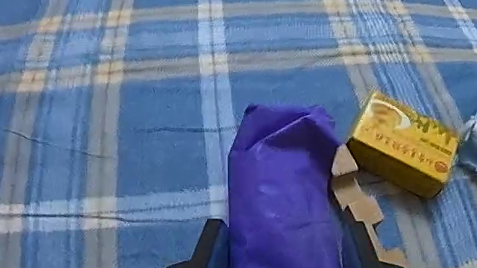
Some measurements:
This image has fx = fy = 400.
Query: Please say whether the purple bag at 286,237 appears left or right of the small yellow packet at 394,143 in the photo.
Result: left
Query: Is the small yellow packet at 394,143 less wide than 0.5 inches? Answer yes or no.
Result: no
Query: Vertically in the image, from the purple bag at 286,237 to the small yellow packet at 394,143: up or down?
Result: up
